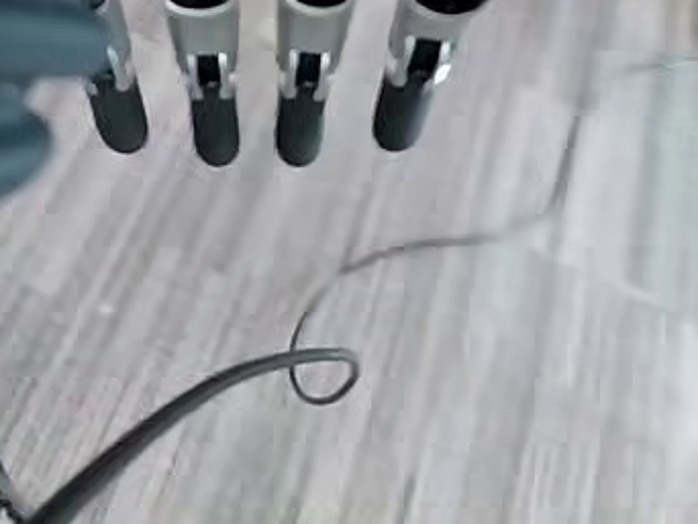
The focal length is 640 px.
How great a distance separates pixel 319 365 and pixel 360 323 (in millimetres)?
65

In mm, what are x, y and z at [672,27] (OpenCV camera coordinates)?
(458, -340, 1014)

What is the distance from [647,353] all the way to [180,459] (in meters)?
0.550

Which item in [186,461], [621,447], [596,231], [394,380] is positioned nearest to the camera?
[186,461]

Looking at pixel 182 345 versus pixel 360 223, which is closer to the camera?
pixel 182 345

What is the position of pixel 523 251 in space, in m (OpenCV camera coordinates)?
(0.197, -0.013, 0.788)

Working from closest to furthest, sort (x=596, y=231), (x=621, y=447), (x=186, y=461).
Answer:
(x=186, y=461)
(x=621, y=447)
(x=596, y=231)

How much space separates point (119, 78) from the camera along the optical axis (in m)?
0.132

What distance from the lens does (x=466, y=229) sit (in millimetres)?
767

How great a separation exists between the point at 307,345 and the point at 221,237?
138mm

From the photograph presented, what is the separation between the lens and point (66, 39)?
0.061 metres

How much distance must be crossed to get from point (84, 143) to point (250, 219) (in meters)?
0.183

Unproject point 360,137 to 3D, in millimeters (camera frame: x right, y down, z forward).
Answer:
(12, -143, 748)

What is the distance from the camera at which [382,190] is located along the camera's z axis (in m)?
0.738

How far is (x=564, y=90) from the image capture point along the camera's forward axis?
0.896 m

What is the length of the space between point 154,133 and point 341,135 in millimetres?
215

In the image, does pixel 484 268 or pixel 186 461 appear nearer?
pixel 186 461

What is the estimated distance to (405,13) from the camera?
4.73 inches

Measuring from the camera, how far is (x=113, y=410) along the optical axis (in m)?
0.547

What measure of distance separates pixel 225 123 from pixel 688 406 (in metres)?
0.781

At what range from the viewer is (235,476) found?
578mm

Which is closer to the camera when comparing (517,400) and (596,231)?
(517,400)

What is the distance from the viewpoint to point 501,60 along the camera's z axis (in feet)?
2.860
